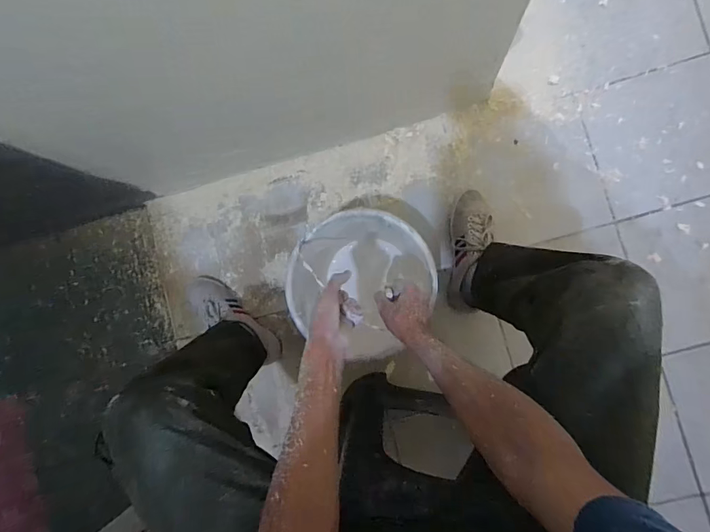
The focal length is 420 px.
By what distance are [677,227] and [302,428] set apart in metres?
0.93

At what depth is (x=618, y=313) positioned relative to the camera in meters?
0.44

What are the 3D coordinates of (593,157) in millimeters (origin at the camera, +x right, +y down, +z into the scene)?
(534, -243, 934)

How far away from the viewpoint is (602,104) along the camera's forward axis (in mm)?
940

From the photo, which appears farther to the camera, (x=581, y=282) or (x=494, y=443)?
(x=581, y=282)

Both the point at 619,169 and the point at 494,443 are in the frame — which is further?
the point at 619,169

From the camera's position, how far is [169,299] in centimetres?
108.0

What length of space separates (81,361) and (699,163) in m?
1.54

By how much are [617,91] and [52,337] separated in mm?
1471

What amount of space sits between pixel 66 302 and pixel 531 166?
1.19 meters

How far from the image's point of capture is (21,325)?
1.04 meters

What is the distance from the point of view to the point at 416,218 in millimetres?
979

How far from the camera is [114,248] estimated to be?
110.7 cm

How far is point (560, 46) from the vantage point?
3.130ft

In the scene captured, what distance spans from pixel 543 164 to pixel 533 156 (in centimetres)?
2.8

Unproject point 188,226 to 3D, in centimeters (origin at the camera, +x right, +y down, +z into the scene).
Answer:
(-41.1, -9.9, 105.9)

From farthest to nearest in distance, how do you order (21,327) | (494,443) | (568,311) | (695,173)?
1. (21,327)
2. (695,173)
3. (568,311)
4. (494,443)

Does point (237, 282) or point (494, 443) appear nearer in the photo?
point (494, 443)

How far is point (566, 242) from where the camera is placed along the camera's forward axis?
94.2 centimetres

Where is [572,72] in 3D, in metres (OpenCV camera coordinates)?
(0.494, -0.440, 0.950)

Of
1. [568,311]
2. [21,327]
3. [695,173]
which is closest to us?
[568,311]

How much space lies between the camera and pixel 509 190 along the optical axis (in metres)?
0.96
